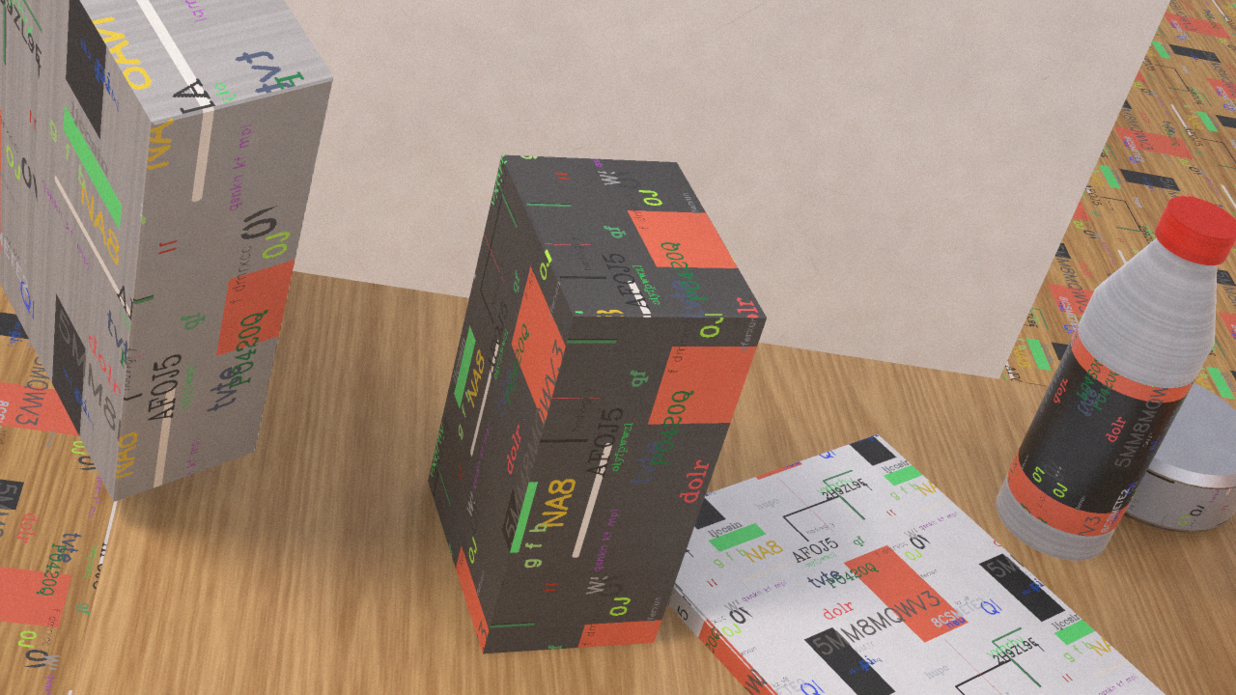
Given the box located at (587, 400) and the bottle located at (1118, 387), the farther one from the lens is the bottle.
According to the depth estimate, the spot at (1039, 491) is 77.6 centimeters from the camera.
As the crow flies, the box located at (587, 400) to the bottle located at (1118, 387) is 25.6 centimeters.
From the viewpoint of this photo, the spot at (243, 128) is 52.4 centimeters away.
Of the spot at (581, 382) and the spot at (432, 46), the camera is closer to the spot at (581, 382).
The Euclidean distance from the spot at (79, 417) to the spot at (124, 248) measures 13.0 centimeters.
